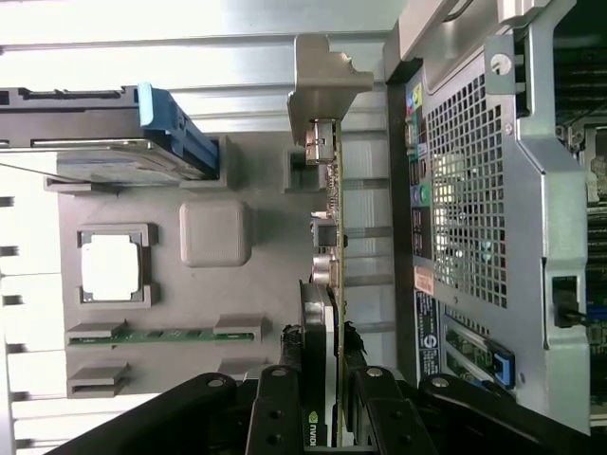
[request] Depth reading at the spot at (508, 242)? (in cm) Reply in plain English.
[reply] In camera coordinates, the spot at (508, 242) has a depth of 16.3 centimetres.
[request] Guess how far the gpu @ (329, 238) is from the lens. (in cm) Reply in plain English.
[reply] Along the camera's viewing axis, the gpu @ (329, 238) is 14.5 centimetres out.
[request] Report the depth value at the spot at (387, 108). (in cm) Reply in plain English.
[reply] The z-distance from the camera to the spot at (387, 108) is 28.8 centimetres.
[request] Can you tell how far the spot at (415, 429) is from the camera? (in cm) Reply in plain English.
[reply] The spot at (415, 429) has a depth from the camera of 7.7 centimetres.
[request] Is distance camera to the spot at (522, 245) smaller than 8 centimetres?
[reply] no
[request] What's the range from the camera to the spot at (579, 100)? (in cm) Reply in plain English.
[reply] From where the picture was taken, the spot at (579, 100) is about 28.8 centimetres away.
